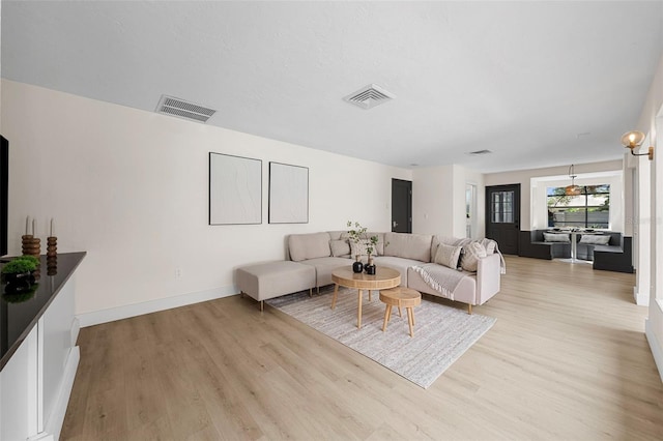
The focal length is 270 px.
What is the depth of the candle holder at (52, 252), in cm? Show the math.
Endpoints: (52, 235), (52, 275)
Real size ≈ 33.2 cm
Size in the image = 275 - 235 = 40 px
Distance from the camera = focal length · real size / size in the image = 270 · 33.2 / 40 = 224.1 cm
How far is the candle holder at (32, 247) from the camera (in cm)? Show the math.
Endpoints: (31, 234), (31, 256)
Real size ≈ 17.0 cm
Size in the image = 256 - 234 = 22 px
Distance from the camera = focal length · real size / size in the image = 270 · 17.0 / 22 = 208.6 cm
